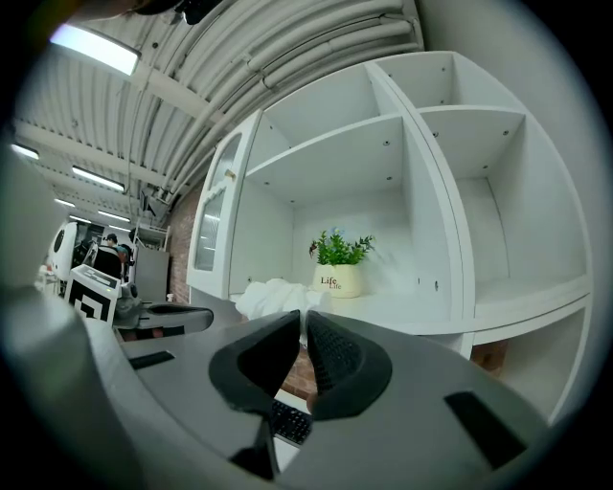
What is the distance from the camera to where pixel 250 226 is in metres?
0.369

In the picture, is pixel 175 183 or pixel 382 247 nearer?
pixel 382 247

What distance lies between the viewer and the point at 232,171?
0.370 m

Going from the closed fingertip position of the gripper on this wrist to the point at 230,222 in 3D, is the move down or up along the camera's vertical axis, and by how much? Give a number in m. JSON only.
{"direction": "up", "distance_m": 0.098}

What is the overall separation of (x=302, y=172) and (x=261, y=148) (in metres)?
0.204

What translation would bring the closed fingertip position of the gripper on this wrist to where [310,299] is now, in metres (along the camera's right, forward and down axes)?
(0.012, 0.011, -0.004)

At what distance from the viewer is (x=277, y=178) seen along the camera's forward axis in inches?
14.54

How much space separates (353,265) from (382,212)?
0.184 metres

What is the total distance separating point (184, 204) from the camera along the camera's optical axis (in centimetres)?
201.6

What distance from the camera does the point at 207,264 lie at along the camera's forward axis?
36.1 cm

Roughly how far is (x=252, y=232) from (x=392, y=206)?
39.8 centimetres

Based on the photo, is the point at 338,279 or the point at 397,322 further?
the point at 338,279

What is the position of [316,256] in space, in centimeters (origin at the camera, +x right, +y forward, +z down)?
(3.7, 46.8, 5.0)

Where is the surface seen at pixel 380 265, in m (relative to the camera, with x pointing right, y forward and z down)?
(0.204, 0.362, 0.065)

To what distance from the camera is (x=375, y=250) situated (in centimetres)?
37.7

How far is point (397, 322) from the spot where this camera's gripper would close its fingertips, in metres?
0.121

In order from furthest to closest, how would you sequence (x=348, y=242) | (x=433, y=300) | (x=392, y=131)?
(x=348, y=242), (x=392, y=131), (x=433, y=300)

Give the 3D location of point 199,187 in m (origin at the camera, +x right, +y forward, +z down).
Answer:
(-1.445, 1.661, -0.749)

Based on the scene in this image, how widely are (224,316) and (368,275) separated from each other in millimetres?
582

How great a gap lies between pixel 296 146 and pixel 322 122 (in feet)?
1.079

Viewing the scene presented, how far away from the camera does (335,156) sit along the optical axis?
286 mm

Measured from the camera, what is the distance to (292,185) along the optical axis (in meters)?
0.401

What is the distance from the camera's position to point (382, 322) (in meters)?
0.143

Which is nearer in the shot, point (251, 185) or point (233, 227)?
point (233, 227)

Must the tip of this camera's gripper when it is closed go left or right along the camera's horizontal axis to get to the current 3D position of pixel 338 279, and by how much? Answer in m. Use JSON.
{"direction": "right", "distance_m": 0.083}

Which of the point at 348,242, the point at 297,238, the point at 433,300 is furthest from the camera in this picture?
the point at 297,238

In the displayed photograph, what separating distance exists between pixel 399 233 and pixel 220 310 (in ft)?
2.298
